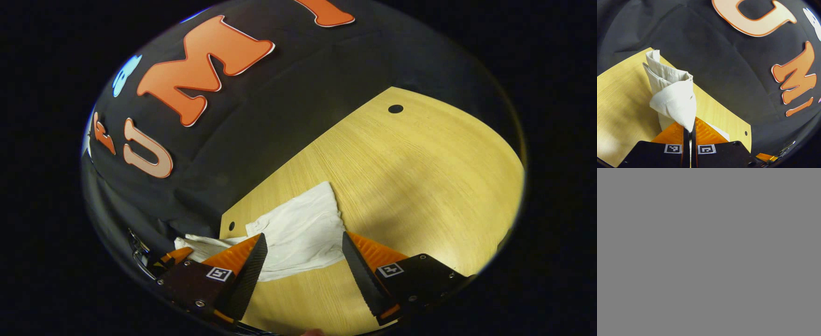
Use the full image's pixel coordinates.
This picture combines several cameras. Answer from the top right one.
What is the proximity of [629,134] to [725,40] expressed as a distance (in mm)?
521

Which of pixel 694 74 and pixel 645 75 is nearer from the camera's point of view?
pixel 645 75

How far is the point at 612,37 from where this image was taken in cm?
22.4

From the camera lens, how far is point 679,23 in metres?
0.339

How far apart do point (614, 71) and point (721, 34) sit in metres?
0.465

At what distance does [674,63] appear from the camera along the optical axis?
504mm

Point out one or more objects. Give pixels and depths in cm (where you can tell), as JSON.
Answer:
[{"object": "white trousers", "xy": [673, 98]}, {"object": "worktop", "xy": [617, 107], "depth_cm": 19.4}]

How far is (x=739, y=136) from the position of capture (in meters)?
0.616

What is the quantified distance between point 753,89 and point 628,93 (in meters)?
0.580

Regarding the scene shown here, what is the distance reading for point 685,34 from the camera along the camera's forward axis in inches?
14.83

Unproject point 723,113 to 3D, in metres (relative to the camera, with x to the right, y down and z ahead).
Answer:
(0.110, 0.229, 0.644)

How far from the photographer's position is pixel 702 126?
0.115 metres

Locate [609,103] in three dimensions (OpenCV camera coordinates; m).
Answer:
(-0.297, 0.083, 0.177)

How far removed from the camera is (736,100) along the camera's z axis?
60.9 cm

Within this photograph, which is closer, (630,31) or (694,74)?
(630,31)

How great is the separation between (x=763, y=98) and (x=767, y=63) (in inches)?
10.24

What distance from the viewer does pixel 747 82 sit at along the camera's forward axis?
18.97 inches

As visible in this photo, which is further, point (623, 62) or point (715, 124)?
point (715, 124)
